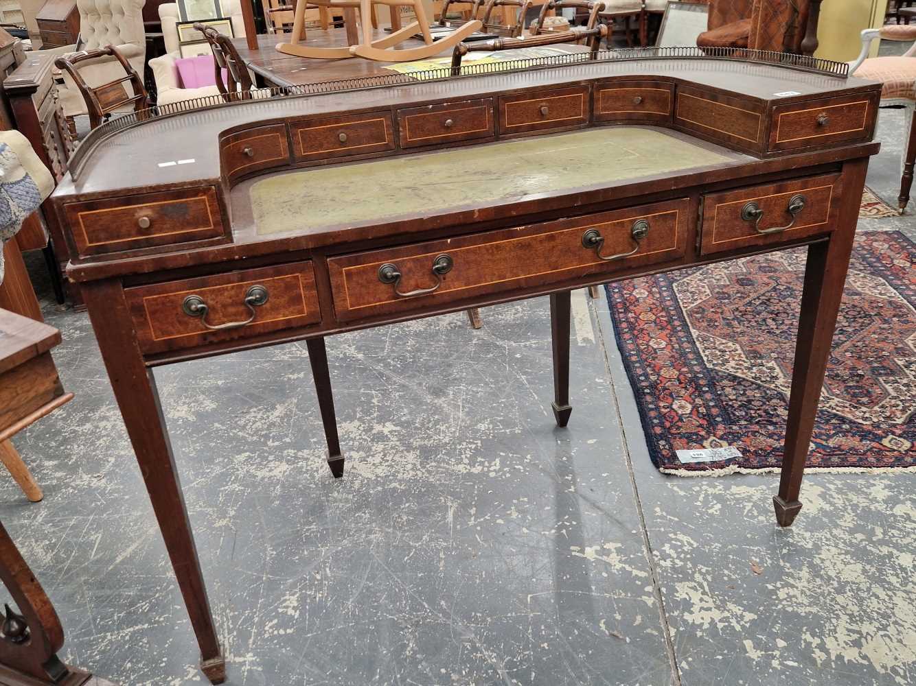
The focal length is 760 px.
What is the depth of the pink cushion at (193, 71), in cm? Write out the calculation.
Edges: (176, 71), (214, 71)
True size ≈ 30.6 cm
Apparent size = 214 − 176 = 38 px
Distance from the camera = focal length × true size / apparent size = 760 × 30.6 / 38 = 612.0 cm
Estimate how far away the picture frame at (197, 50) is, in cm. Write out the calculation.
Edges: (179, 51), (210, 47)
True size ≈ 28.8 cm
Apparent size = √((210 − 179)² + (51 − 47)²) = 31 px
Distance from the camera = focal length × true size / apparent size = 760 × 28.8 / 31 = 706.1 cm
